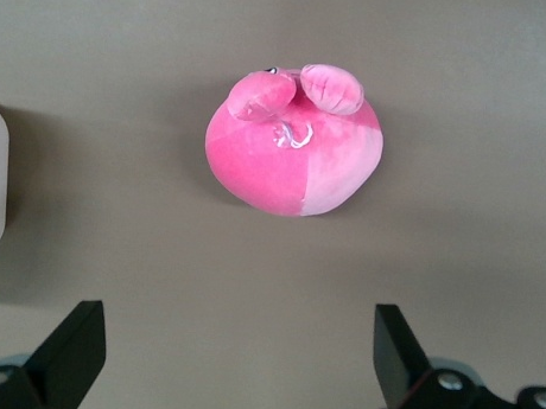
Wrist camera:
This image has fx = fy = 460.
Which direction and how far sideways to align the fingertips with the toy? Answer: right: 0.030 meters
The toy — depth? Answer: 0.409 meters
